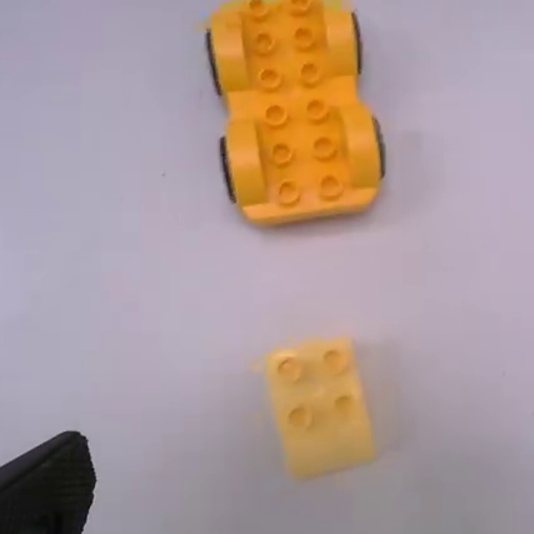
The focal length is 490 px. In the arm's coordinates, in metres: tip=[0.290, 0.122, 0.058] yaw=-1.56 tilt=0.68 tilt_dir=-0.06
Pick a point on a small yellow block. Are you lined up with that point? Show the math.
Small yellow block: at (323, 422)
Spot straight below the gripper: (315, 427)
Gap right in the image ~ 0.002 m
Gap up in the image ~ 0.002 m
Image right, in the arm's axes = (cos(yaw), sin(yaw)) = (cos(-1.56), sin(-1.56)) = (0.011, -1.000)
Image up, in the arm's axes = (-sin(yaw), cos(yaw)) = (1.000, 0.011)
Move = gap right * image right + gap up * image up = 0.002 * (0.011, -1.000) + 0.002 * (1.000, 0.011) = (0.002, -0.002) m
New position = tip + move = (0.290, 0.122) + (0.002, -0.002) = (0.292, 0.120) m
Length of the move = sqrt(0.002**2 + (-0.002)**2) = 0.003 m
Lined up (within 0.02 m)? 0.003 < 0.02, so yes
